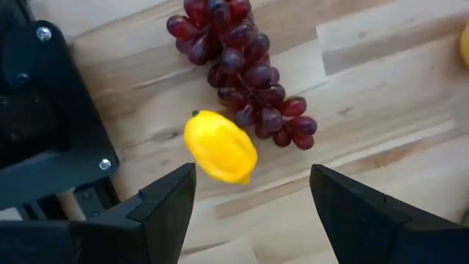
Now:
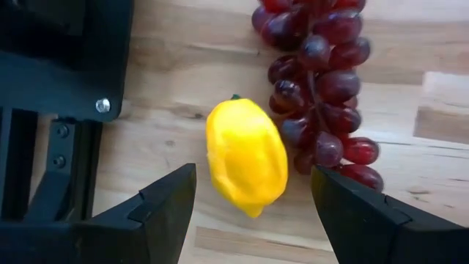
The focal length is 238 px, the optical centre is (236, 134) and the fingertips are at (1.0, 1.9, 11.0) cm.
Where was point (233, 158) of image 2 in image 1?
[214, 156]
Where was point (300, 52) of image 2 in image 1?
[223, 64]
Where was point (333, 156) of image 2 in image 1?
[277, 122]
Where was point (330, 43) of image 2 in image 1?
[240, 48]
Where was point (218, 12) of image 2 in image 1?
[145, 52]
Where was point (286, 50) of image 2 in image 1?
[213, 59]
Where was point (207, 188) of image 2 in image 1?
[207, 181]
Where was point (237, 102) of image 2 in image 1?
[198, 116]
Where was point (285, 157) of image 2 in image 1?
[247, 137]
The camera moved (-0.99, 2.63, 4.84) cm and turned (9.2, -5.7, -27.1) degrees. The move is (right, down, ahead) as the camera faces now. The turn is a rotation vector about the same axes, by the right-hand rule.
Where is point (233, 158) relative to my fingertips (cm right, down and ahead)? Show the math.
Same point in image 1: (214, 156)
Lens distortion: small
Corrected for the turn = (214, 156) rotated by (-9.2, 5.7, 27.1) degrees = (220, 186)
Shift in y = 186 - 158 = 28 px
Pixels from centre = 186 - 134 = 52 px
Depth = (focal length · move down - pixels from centre · move ahead) / shift = (238 · 2.63 - 52 · 4.84) / 28 = (625.94 - 251.68) / 28 = 374.26 / 28 = 13.4 cm
Right of the camera = (x - centre x) · depth / focal length = (233 - 236) · 13.4 / 238 = -0.2 cm
Down from the camera = (y - centre y) · depth / focal length = (158 - 134) · 13.4 / 238 = 1.4 cm
Offset = (right, down, depth) - fingertips = (-0.2, 1.4, 13.4) - (1.0, 1.9, 11.0) = (-1.2, -0.5, 2.4) cm
Between the fingers? no
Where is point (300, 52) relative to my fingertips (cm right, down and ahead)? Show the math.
Same point in image 1: (223, 64)
Lens distortion: small
Corrected for the turn = (223, 64) rotated by (-9.2, 5.7, 27.1) degrees = (270, 110)
Shift in y = 110 - 52 = 58 px
Pixels from centre = 110 - 134 = -24 px
Depth = (focal length · move down - pixels from centre · move ahead) / shift = (238 · 2.63 - (-24) · 4.84) / 58 = (625.94 - (-116.16)) / 58 = 742.1 / 58 = 12.8 cm
Right of the camera = (x - centre x) · depth / focal length = (300 - 236) · 12.8 / 238 = 3.4 cm
Down from the camera = (y - centre y) · depth / focal length = (52 - 134) · 12.8 / 238 = -4.4 cm
Offset = (right, down, depth) - fingertips = (3.4, -4.4, 12.8) - (1.0, 1.9, 11.0) = (2.4, -6.3, 1.8) cm
Between the fingers? no
